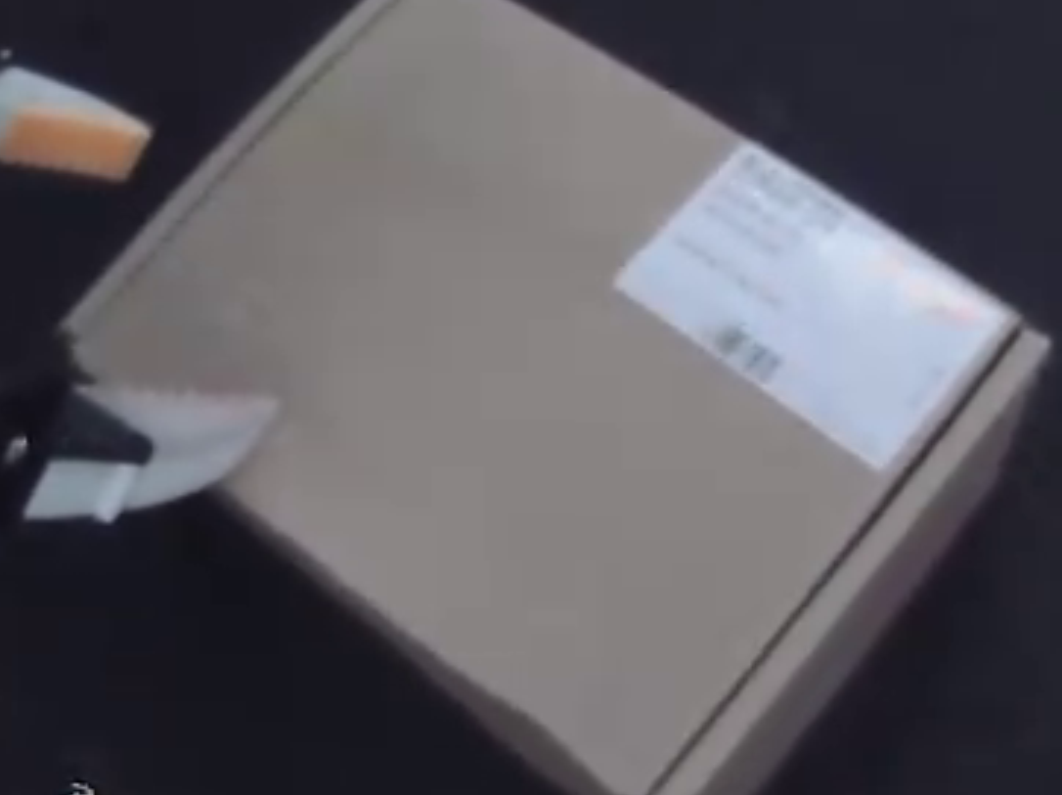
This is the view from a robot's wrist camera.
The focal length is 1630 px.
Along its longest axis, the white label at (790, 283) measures 6.8 centimeters.
